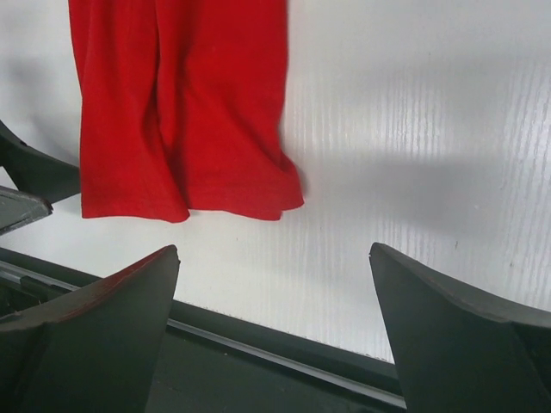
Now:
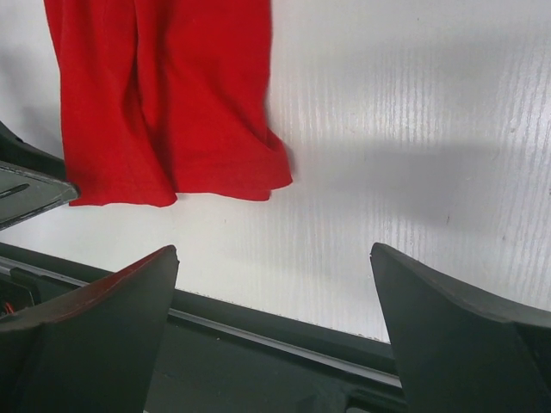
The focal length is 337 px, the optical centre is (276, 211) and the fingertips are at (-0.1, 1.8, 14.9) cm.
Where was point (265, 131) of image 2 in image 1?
[279, 154]
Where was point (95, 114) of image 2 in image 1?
[114, 131]
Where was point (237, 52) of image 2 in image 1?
[254, 78]
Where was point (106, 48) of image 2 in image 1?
[128, 70]
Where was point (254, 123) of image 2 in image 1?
[268, 146]
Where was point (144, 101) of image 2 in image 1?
[162, 121]
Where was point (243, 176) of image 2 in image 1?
[255, 196]
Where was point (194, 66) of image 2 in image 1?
[212, 91]
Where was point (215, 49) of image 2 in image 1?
[233, 75]
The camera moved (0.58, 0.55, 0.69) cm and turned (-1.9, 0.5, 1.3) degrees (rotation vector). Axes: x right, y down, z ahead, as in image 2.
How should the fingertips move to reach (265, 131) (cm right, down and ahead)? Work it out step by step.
Same point in image 1: (279, 154)
Lens distortion: small
With the camera's turn undone = (279, 154) rotated by (1.9, -0.5, -1.3) degrees = (275, 142)
Parallax in y = 142 - 131 = 11 px
Pixels from centre = 142 - 211 = -69 px
Depth = (focal length * move down - pixels from centre * move ahead) / parallax = (337 * 0.55 - (-69) * 0.69) / 11 = (185.35 - (-47.61)) / 11 = 232.96 / 11 = 21.2 cm
Right of the camera = (x - centre x) * depth / focal length = (265 - 276) * 21.2 / 337 = -0.7 cm
Down from the camera = (y - centre y) * depth / focal length = (131 - 211) * 21.2 / 337 = -5.0 cm
From the fingertips = (right, down, depth) - fingertips = (-0.7, -5.0, 21.2) - (-0.1, 1.8, 14.9) = (-0.6, -6.8, 6.3) cm
Would closing now pinch that exact spot? no
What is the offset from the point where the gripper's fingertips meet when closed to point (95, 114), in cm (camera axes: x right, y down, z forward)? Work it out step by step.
Same point in image 1: (114, 131)
Lens distortion: small
With the camera's turn undone = (114, 131) rotated by (1.9, -0.5, -1.3) degrees = (107, 123)
Parallax in x = 107 - 95 = 12 px
Pixels from centre = 107 - 276 = -169 px
Depth = (focal length * move right - pixels from centre * move ahead) / parallax = (337 * 0.58 - (-169) * 0.69) / 12 = (195.46 - (-116.61)) / 12 = 312.07 / 12 = 26.0 cm
Right of the camera ≈ -14.1 cm
Down from the camera ≈ -7.6 cm
From the fingertips = (right, down, depth) - fingertips = (-14.1, -7.6, 26.0) - (-0.1, 1.8, 14.9) = (-14.0, -9.4, 11.1) cm
Would closing now pinch that exact spot? no
